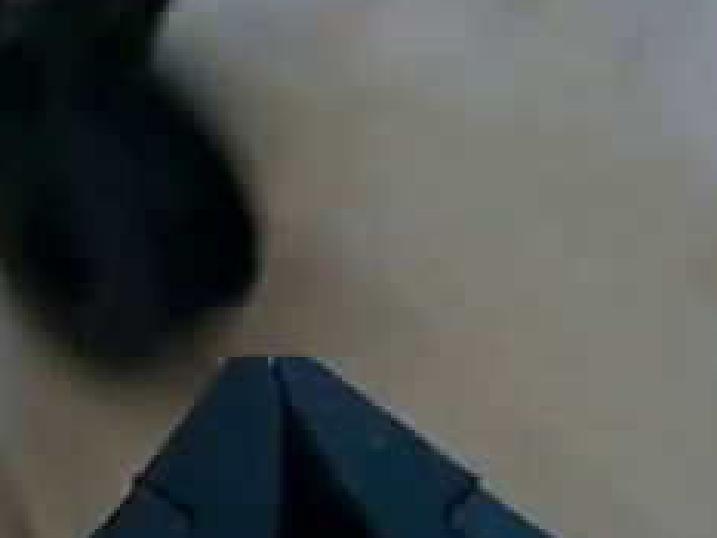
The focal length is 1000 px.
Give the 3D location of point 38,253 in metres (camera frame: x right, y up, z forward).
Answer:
(-0.074, 0.003, 0.223)

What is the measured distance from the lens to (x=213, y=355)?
245 mm

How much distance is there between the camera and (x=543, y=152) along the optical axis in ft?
0.856

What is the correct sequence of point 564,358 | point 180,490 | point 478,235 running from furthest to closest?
point 478,235 > point 564,358 > point 180,490

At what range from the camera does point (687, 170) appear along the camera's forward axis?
24.5 cm

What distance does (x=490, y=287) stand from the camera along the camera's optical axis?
237 millimetres

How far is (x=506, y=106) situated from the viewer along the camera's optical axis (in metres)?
0.276

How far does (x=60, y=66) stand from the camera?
253mm

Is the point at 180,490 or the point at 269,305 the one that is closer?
the point at 180,490

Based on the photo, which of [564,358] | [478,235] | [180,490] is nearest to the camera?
[180,490]

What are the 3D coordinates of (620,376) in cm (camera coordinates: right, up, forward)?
(5.1, -2.1, 21.4)

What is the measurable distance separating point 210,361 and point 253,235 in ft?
0.115

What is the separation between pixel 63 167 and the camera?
222 mm

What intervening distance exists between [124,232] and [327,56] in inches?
4.86

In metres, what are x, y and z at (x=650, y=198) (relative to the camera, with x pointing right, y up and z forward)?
(0.065, 0.017, 0.243)

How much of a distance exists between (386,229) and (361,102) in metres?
0.053

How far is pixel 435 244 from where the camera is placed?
0.250 metres

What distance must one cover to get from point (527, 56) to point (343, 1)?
2.87 inches

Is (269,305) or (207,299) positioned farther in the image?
(269,305)

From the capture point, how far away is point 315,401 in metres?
0.093

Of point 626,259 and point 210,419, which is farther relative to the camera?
point 626,259

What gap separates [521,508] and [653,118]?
0.110 meters
